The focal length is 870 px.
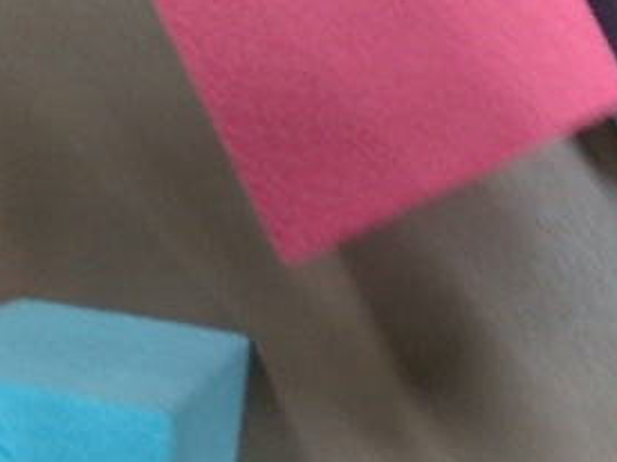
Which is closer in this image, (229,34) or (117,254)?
(229,34)

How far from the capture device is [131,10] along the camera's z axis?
0.199 m

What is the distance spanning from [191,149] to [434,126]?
0.265 ft

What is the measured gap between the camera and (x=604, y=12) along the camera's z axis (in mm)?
140

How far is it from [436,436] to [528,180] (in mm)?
61

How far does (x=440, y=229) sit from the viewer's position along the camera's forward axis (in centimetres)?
19.2

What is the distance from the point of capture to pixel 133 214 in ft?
0.666

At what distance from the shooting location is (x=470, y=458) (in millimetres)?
195

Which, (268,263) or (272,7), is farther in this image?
(268,263)

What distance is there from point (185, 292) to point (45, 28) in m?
0.070

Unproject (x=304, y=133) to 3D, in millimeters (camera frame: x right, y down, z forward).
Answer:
(-1, -15, 136)

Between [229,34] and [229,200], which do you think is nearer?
[229,34]

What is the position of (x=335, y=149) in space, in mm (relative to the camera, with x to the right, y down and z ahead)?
(4, -13, 136)

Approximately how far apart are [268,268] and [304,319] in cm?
1.4

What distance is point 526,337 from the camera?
0.627 feet

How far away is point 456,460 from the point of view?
0.196 meters

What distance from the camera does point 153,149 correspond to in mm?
201

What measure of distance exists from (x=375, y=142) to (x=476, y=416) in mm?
85

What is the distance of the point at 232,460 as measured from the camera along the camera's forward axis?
198 mm

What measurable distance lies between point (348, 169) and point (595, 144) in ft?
0.244

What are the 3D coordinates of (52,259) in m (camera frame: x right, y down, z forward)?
(-0.061, 0.007, 0.207)
